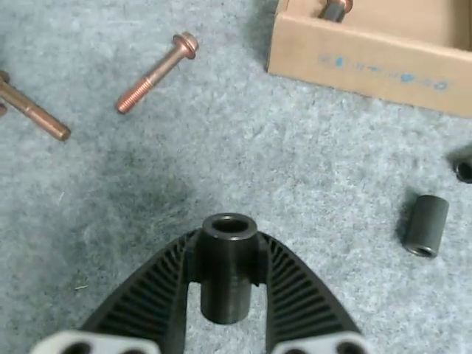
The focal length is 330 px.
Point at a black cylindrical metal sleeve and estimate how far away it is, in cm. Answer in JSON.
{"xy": [422, 241], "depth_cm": 18.8}
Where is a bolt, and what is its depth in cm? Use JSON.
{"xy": [186, 44], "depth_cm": 23.6}
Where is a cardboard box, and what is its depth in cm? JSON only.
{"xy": [397, 51], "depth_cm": 19.7}
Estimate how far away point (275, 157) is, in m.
0.220
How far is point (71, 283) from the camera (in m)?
0.187
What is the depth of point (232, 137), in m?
0.225
